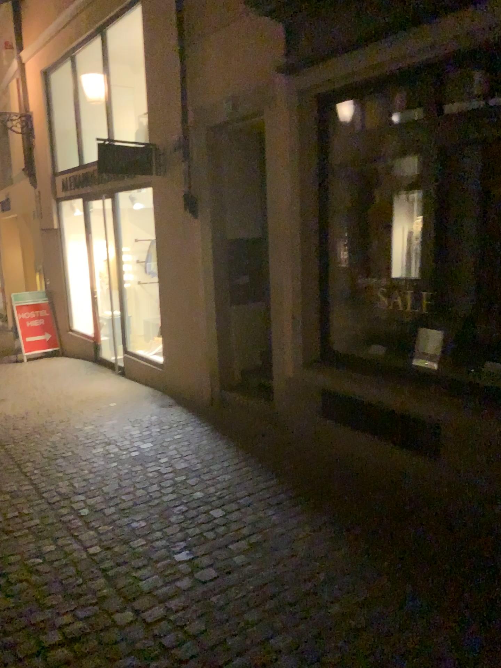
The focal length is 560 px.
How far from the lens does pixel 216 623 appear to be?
2.41 metres

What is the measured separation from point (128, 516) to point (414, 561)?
1.73 meters

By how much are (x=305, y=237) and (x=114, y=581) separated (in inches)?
108

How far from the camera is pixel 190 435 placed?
489cm

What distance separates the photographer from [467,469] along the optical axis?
3373 mm

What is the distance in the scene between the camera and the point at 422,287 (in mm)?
4156

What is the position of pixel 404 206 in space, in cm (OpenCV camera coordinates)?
(114, -89, 409)

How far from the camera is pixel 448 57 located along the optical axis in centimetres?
327

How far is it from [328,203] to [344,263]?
509 millimetres

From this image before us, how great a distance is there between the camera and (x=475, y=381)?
3.70 meters

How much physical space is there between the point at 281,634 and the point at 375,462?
183 cm

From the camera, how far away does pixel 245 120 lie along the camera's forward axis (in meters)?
4.72

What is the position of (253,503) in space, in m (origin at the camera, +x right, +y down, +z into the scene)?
(0.02, 1.12, 3.51)

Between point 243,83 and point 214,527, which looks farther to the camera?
point 243,83

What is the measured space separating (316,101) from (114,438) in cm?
325

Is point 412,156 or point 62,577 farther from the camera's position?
point 412,156

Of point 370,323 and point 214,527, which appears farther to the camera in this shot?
point 370,323

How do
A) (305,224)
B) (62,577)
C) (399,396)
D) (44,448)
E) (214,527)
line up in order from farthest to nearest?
(44,448)
(305,224)
(399,396)
(214,527)
(62,577)

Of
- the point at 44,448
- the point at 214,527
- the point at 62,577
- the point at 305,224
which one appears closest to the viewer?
the point at 62,577

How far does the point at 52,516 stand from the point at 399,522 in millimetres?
2136

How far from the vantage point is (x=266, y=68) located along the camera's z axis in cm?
438

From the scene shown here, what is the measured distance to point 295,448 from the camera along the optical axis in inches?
173

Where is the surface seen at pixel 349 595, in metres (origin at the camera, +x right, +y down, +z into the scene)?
(0.45, 1.21, 2.51)
